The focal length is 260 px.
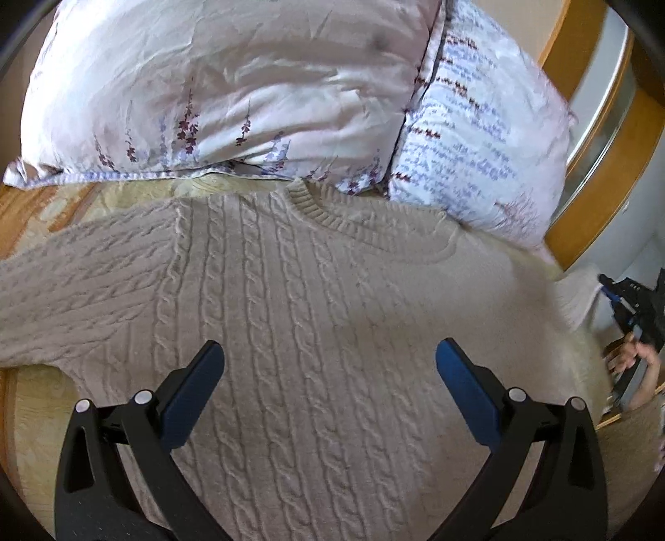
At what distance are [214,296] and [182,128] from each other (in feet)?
0.53

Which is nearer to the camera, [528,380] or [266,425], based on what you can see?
[266,425]

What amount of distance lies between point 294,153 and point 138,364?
0.724 feet

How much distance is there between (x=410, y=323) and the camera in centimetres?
19.7

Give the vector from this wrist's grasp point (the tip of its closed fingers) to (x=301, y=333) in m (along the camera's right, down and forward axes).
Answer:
(-0.019, 0.005, 0.031)

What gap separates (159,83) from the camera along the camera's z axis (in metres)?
0.14

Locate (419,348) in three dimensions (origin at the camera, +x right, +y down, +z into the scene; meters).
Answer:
(0.068, 0.059, 0.184)

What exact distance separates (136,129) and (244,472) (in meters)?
0.28

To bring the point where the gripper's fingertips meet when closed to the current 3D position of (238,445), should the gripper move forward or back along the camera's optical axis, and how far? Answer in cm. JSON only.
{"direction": "back", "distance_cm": 2.5}

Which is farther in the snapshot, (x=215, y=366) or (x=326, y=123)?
(x=326, y=123)

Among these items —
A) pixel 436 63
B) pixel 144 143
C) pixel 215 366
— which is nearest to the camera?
pixel 215 366

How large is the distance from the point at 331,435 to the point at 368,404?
32mm

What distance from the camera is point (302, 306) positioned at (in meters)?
0.17

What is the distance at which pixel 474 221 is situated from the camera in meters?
0.32

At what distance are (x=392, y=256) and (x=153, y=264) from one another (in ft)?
0.68

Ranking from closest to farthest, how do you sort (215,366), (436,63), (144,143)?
(215,366), (144,143), (436,63)

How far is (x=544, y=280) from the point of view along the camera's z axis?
0.37 meters

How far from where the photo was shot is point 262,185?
24.7 centimetres

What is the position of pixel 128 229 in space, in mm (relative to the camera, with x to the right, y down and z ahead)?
(-168, -35, 161)

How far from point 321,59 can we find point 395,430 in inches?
12.34

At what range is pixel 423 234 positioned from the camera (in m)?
0.28

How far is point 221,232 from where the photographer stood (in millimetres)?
189

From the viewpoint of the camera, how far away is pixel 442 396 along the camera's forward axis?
0.16m

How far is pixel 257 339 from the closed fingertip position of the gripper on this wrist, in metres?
0.05

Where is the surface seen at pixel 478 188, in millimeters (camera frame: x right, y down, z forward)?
(196, -112, 288)

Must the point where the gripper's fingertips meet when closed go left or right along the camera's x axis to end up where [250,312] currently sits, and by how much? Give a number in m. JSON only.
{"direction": "left", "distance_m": 0.052}
